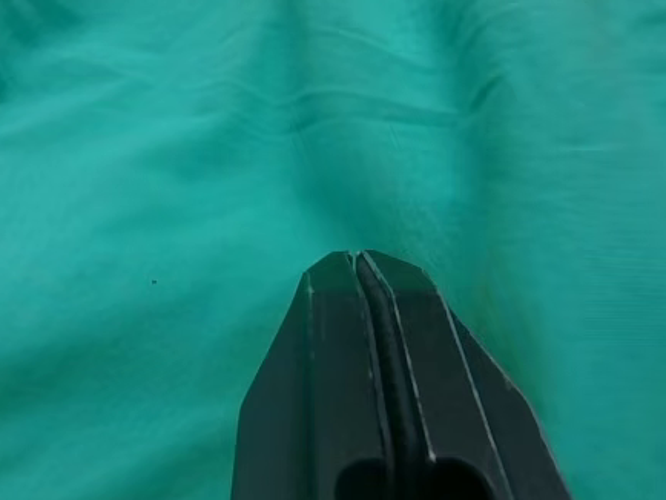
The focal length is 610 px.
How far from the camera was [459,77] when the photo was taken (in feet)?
0.386

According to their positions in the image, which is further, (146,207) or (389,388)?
(146,207)

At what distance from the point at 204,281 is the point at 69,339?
0.023 m

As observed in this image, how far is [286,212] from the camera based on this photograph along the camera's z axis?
10.8 centimetres

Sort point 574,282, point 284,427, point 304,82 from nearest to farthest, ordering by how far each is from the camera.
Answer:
point 284,427 → point 574,282 → point 304,82

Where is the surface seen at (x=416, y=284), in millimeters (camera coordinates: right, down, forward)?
(11, 4, 79)

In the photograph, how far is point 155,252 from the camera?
0.328ft

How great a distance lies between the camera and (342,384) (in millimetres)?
64

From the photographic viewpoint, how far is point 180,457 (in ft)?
0.278

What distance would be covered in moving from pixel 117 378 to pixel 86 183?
3.8 cm

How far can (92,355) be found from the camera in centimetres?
9.0

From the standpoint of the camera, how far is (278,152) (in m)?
0.115

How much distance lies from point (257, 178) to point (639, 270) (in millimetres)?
65

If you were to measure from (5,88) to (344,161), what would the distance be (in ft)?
0.249

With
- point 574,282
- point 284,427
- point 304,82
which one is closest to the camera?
point 284,427

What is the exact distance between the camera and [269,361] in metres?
0.071

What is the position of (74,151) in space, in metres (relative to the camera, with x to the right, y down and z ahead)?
(-0.050, -0.019, 0.113)

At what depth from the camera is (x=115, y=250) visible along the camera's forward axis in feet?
0.323

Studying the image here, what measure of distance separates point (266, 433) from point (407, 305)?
2.2cm

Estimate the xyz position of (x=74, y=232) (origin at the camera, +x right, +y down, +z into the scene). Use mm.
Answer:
(-44, -3, 100)

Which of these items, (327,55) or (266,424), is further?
(327,55)

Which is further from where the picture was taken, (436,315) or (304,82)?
(304,82)
